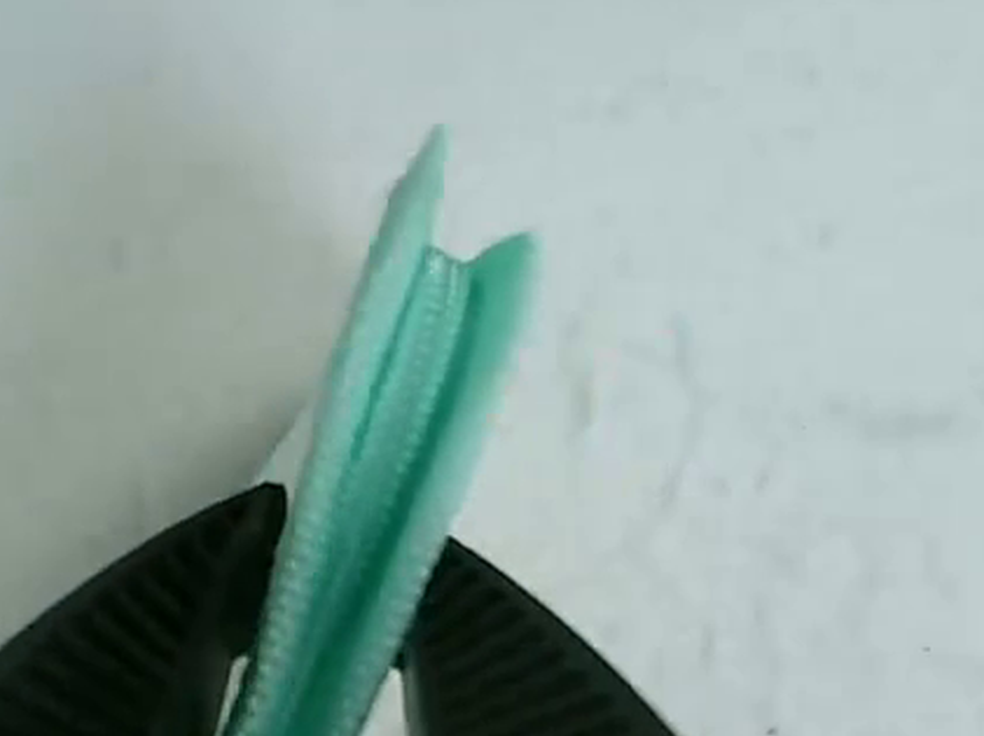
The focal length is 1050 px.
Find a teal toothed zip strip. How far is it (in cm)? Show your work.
Position in the image: (356, 517)
Edge pixels: (290, 512), (435, 559)
Span in pixels = √((435 − 290)² + (559 − 512)²) = 152 px
Real span ≈ 1.8 cm
Depth = focal length × real span ÷ span in pixels = 1050 × 1.8 ÷ 152 = 12.4 cm
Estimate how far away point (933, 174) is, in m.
0.291
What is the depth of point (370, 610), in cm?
12.4
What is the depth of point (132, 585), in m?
0.113
